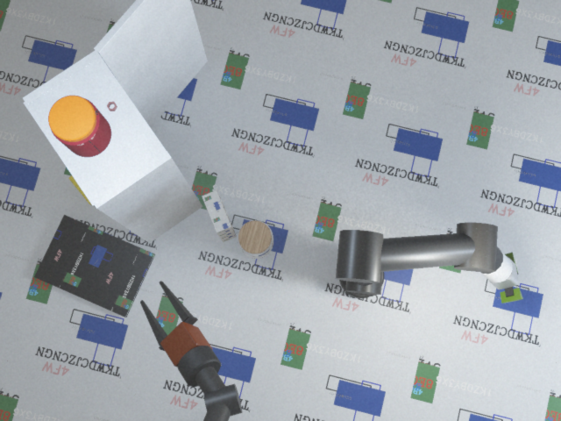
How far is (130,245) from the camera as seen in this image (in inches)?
74.56

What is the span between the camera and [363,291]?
5.743 ft

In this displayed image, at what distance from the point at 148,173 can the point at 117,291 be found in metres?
0.586

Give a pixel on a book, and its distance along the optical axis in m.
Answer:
(95,266), 1.886 m

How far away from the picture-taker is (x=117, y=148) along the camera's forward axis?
138.8 cm

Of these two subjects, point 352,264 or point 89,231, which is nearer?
point 352,264

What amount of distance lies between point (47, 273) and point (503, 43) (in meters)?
1.302

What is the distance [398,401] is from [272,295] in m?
0.399

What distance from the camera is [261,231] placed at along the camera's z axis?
1811mm

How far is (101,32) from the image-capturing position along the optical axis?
1.998 meters

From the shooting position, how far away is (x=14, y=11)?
79.03 inches

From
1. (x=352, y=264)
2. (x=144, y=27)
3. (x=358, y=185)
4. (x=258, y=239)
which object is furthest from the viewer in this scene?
(x=358, y=185)

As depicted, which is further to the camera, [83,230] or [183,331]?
[83,230]

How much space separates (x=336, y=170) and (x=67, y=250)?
70.2 centimetres

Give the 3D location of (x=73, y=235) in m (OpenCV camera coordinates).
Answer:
(-0.516, 0.062, 1.898)

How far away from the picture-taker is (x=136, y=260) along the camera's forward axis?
6.193 ft

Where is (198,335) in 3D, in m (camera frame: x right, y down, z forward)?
(-0.159, 0.243, 1.483)

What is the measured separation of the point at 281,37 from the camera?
199.4cm
